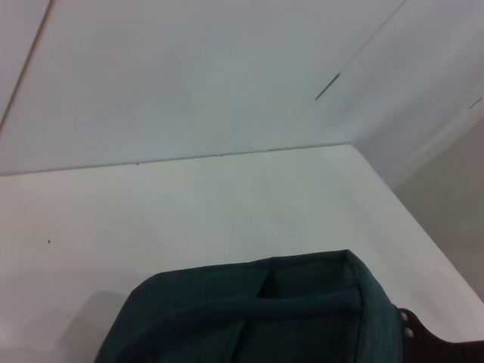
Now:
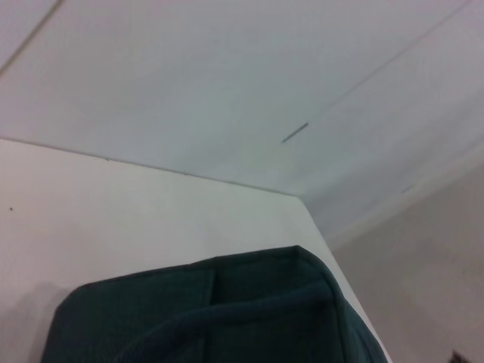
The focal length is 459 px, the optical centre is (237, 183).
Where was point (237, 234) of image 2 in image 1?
[285, 204]
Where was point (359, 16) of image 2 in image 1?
out of view
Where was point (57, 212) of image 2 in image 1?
[95, 232]
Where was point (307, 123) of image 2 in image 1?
[337, 75]
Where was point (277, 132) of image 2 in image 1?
[305, 92]
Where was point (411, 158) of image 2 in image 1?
[469, 75]
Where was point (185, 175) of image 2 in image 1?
[221, 156]
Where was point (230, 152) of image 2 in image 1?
[260, 124]
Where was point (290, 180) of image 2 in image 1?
[334, 131]
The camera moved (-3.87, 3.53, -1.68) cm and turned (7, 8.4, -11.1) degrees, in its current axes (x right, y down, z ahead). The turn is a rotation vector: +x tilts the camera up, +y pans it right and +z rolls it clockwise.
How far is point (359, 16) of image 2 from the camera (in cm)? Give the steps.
In image 1: out of view, so can't triangulate
Depth by eye ≈ 44.5 cm
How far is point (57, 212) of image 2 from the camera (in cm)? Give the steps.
In image 1: (95, 232)
Lens distortion: small
With the camera's turn undone = (95, 232) rotated by (-7, -8.4, 11.1) degrees = (1, 257)
Shift in x = 1 - 57 = -56 px
Pixels from centre = 1 - 237 = -236 px
Depth = (focal length · move right - pixels from centre · move ahead) / shift = (459 · (-3.87) - (-236) · (-1.68)) / (-56) = (-1776.33 - 396.48) / (-56) = -2172.81 / (-56) = 38.8 cm
